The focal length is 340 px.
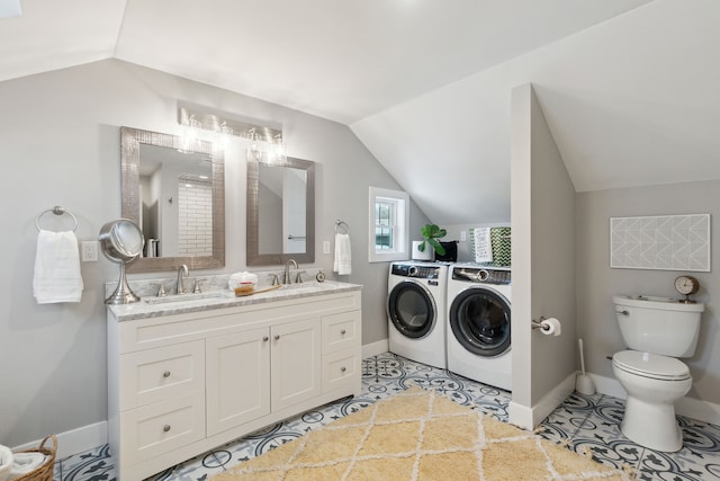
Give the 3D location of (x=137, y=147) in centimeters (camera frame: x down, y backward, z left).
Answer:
(-57, -207, 136)

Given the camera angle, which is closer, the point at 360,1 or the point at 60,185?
the point at 360,1

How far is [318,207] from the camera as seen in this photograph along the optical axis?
298 cm

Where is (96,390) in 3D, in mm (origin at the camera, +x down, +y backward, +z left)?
(868, -1960, 1530)

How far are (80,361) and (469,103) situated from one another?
2959mm

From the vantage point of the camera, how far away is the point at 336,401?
2473 mm

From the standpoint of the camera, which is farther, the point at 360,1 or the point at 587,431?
the point at 587,431

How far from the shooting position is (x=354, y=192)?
10.6 ft

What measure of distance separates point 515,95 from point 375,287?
2.08 metres

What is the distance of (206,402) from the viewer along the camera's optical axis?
1823 millimetres

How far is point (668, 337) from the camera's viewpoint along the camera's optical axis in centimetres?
216

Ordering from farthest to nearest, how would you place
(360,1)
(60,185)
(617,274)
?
(617,274)
(60,185)
(360,1)

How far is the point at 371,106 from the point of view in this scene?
2.80 metres

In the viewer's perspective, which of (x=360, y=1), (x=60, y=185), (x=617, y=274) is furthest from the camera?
(x=617, y=274)

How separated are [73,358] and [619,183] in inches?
147

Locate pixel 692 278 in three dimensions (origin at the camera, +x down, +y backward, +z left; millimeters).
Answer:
(248, -2188, -2152)

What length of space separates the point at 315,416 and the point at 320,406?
0.10 m

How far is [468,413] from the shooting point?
7.48 ft

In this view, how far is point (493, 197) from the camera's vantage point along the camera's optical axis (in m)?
3.12

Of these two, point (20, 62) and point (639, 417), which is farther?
point (639, 417)

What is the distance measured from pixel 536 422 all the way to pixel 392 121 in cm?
247

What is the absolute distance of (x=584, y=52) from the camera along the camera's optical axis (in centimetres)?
185

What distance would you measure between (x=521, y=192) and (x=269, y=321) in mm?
1751
